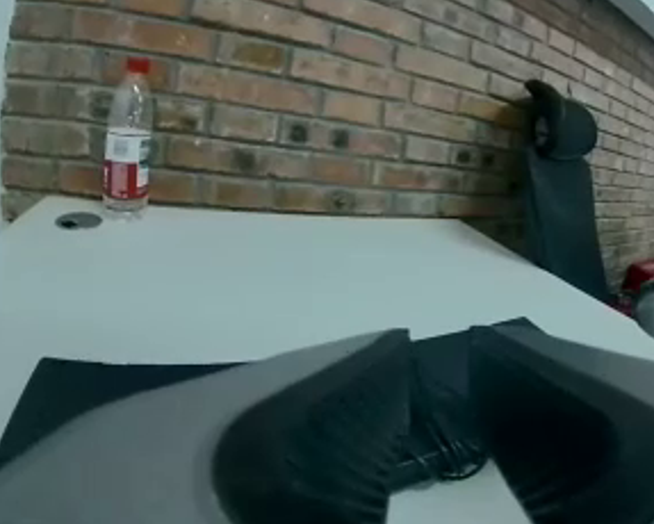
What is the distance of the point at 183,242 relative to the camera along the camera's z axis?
1.593 ft

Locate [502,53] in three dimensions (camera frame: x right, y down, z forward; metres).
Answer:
(0.378, -0.459, 0.602)

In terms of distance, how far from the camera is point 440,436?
23.4cm

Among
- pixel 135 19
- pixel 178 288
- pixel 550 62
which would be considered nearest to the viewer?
pixel 178 288

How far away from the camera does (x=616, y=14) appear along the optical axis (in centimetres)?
61.3

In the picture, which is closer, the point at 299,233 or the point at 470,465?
the point at 470,465

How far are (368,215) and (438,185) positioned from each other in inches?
6.81

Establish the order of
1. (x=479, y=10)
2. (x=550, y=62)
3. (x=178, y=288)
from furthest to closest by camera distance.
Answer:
(x=550, y=62) → (x=479, y=10) → (x=178, y=288)

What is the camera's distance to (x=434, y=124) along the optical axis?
0.642 metres

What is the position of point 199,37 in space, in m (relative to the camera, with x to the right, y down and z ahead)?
(-0.223, -0.335, 0.481)

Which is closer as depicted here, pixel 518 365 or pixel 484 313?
pixel 518 365

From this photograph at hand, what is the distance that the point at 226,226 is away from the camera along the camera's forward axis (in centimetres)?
55.7

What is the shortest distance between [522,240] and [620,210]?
55.8 centimetres

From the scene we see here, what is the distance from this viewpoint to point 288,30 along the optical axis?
505 mm

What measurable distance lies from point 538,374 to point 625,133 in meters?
1.292

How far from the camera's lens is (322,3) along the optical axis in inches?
19.37

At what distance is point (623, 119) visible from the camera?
0.798m

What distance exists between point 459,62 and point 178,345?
2.224 ft

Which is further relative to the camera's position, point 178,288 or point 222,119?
point 222,119

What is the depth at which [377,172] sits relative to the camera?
0.659 metres

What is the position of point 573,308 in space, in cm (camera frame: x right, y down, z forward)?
(33.2, 8.4, 41.2)

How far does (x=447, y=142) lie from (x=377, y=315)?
461 millimetres

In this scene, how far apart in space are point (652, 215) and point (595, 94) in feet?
2.628
